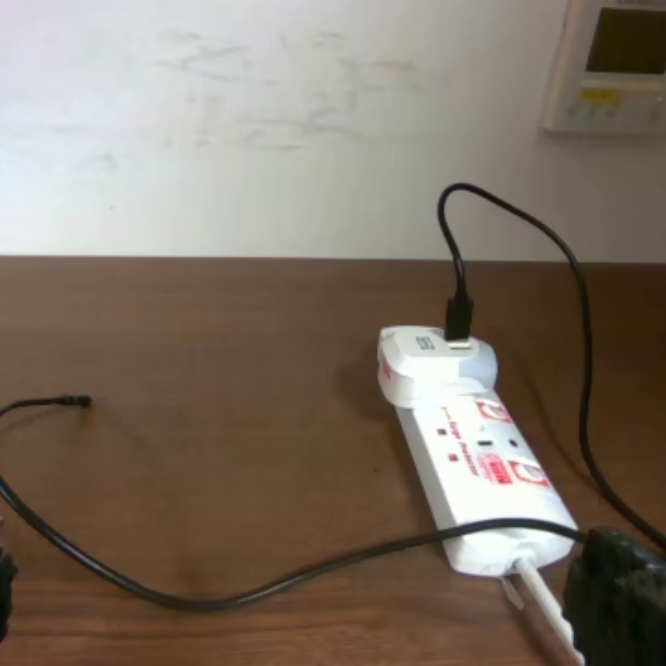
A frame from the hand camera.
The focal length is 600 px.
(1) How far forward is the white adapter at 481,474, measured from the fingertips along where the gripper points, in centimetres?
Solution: ~18.8 cm
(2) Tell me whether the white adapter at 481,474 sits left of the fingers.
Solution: no
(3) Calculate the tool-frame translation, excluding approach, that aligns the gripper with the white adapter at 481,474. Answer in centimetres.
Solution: 9.9 cm to the right / 13.1 cm down
